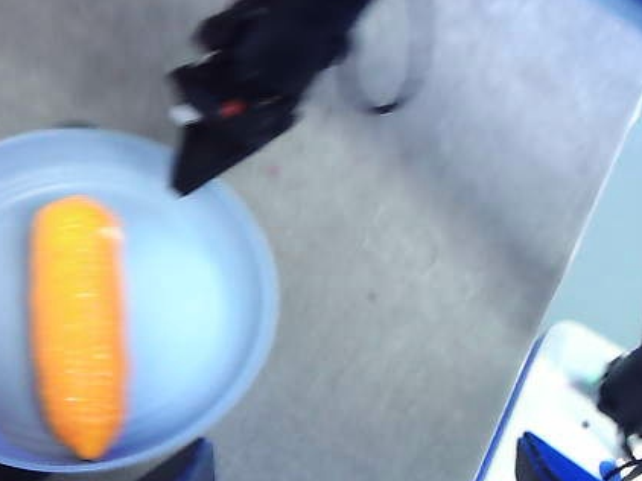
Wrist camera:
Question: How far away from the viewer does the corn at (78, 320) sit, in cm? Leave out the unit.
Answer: 40.2

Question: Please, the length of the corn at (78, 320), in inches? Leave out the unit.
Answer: 6.5

